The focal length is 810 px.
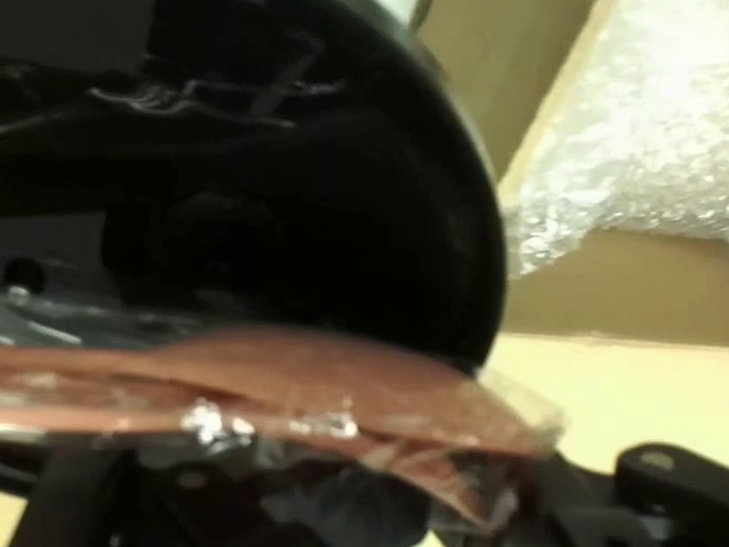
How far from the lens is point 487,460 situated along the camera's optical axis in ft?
0.445

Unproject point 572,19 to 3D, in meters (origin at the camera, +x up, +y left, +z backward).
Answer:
(0.076, -0.061, -0.258)

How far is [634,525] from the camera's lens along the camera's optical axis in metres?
0.105

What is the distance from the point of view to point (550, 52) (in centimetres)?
26.7

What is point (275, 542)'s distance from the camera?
9.6 cm

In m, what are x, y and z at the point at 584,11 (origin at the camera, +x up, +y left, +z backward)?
(0.076, -0.063, -0.253)

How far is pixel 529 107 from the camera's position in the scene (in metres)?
0.277

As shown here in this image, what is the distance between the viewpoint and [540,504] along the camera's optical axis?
11.9cm

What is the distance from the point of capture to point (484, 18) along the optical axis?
30.4cm

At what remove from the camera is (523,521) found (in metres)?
0.125

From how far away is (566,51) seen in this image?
260 millimetres
